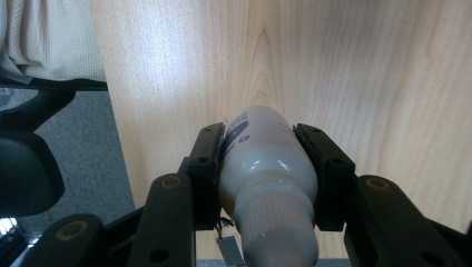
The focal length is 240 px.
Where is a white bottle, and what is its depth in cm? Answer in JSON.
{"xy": [267, 187], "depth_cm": 6.7}
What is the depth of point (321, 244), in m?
0.27
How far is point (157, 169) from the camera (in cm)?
23.0
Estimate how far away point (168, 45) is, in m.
0.18
